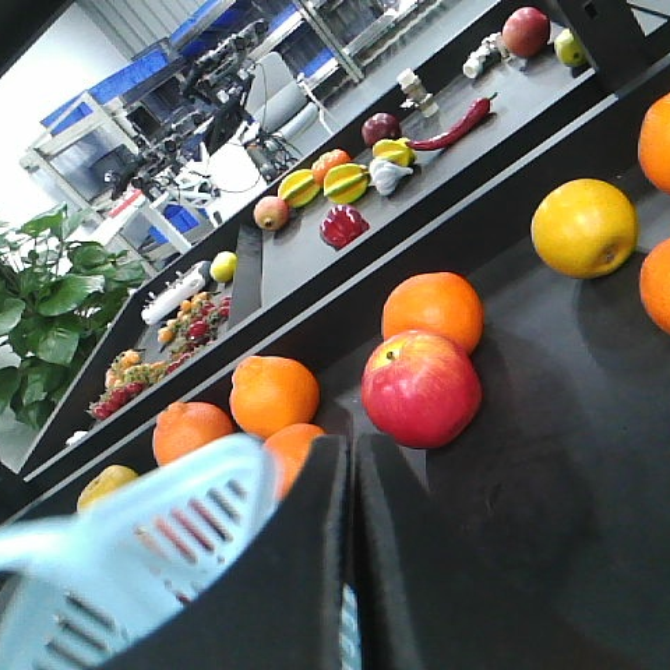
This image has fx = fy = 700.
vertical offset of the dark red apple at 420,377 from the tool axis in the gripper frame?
Down by 161 millimetres.

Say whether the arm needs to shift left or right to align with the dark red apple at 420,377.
Right.

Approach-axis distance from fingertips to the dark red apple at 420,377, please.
Approximately 374 millimetres.

